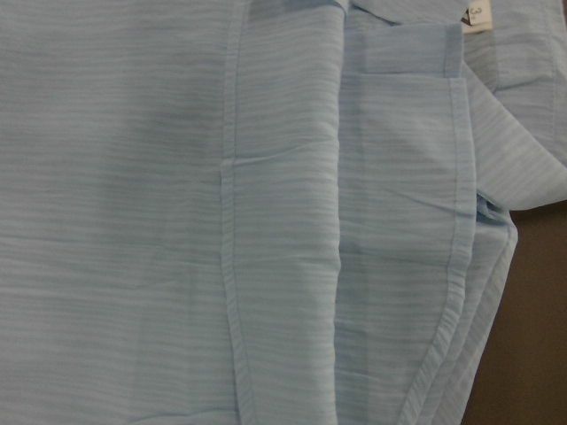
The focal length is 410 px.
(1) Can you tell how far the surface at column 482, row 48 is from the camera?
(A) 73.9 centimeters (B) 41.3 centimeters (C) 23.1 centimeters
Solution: (C)
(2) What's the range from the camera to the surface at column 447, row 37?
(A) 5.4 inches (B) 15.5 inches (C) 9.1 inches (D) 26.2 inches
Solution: (C)
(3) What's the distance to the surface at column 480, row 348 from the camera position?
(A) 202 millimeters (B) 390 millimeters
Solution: (A)
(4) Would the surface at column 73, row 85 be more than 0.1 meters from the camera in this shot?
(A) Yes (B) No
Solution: (A)
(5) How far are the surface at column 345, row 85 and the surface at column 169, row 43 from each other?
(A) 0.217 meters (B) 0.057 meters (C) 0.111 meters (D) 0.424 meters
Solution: (C)
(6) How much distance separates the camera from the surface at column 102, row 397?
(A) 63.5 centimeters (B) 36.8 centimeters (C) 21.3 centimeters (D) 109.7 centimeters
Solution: (C)
